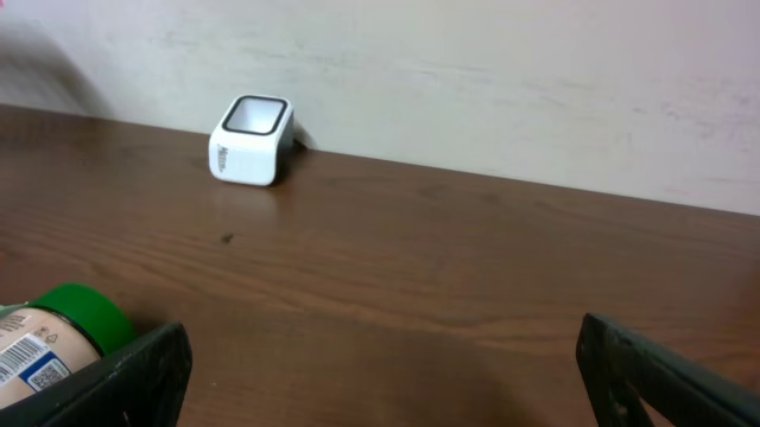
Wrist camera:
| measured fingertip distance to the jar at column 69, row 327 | 21.2cm |
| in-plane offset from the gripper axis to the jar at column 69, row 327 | left: 17.3cm, down: 7.7cm |
